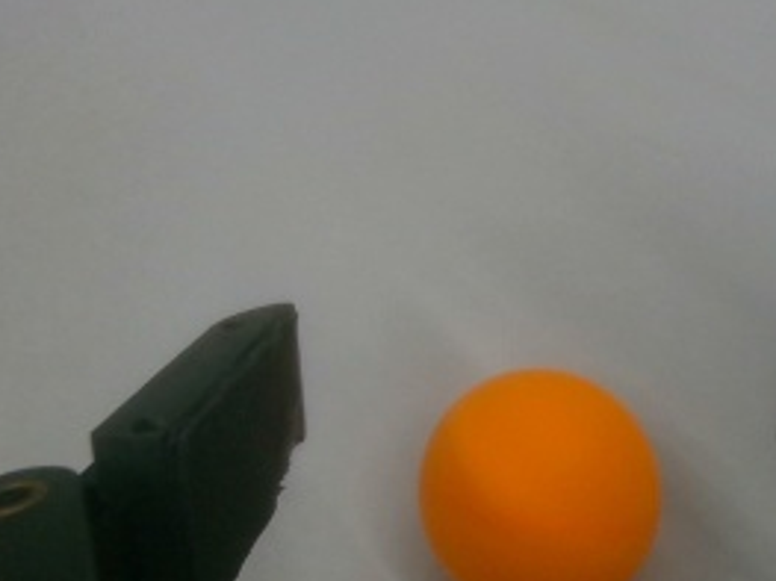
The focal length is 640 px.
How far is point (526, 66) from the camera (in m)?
0.197
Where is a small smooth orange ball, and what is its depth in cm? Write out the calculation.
Location: (538, 479)
Edge pixels: (420, 493), (659, 493)
Apparent size = 659 - 420 = 239 px
Physical size ≈ 4.0 cm
Distance = focal length × physical size / apparent size = 640 × 4.0 / 239 = 10.7 cm
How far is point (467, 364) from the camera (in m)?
0.149
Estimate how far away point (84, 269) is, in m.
0.165
